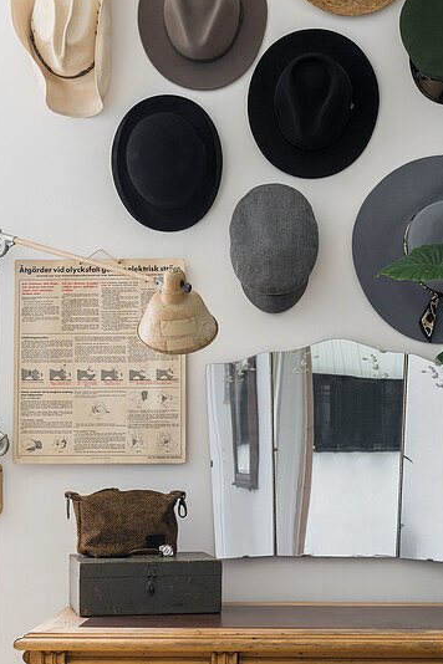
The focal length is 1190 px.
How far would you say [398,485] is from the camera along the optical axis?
9.22ft

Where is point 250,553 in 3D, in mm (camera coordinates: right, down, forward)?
(68, 530, 2813)

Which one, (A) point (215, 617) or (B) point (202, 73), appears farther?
(B) point (202, 73)

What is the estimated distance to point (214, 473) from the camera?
2862 mm

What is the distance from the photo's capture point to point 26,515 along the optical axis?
115 inches

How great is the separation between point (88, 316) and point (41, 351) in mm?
143

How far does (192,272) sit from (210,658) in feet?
3.30

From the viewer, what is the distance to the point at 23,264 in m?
2.99

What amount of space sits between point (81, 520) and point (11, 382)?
49 centimetres

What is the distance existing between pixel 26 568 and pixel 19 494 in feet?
0.60

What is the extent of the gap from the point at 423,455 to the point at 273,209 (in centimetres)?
69

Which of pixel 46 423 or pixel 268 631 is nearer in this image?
pixel 268 631

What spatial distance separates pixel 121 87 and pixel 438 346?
100 centimetres

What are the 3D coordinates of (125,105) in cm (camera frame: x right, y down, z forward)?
(-23, -55, 301)

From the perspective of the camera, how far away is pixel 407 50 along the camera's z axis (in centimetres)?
289

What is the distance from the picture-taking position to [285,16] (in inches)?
117

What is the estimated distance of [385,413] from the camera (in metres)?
2.83

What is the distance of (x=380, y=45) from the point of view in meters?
2.95

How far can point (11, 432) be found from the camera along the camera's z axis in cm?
294

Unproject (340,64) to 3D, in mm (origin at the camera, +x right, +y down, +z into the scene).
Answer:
(287, -639, 2929)
